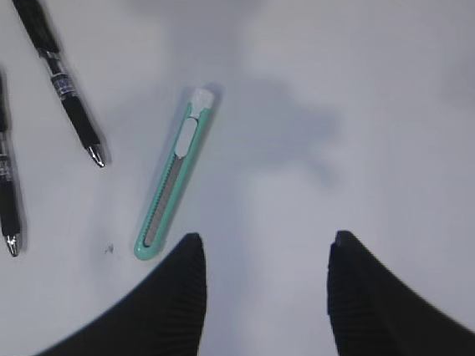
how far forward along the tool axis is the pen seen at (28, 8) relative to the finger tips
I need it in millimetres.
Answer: 219
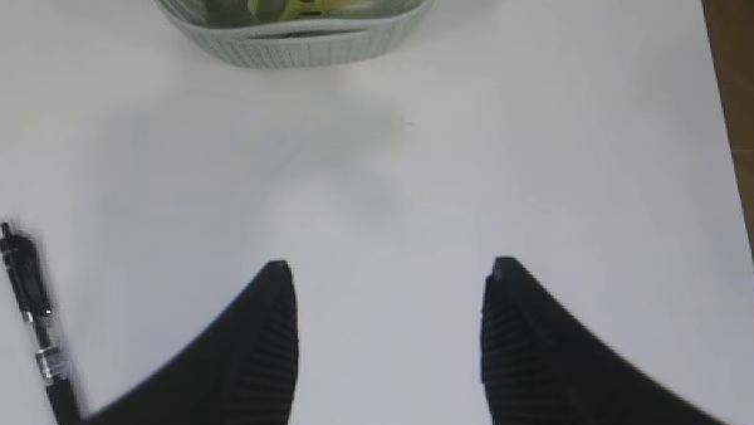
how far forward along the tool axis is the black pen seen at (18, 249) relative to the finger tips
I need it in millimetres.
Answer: 195
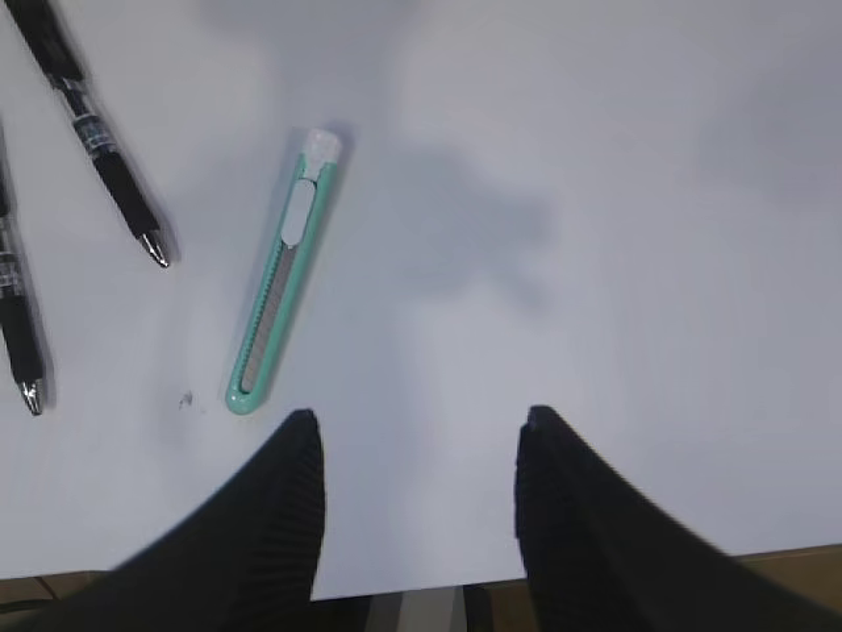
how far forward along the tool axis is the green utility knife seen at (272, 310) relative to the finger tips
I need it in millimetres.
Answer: 153
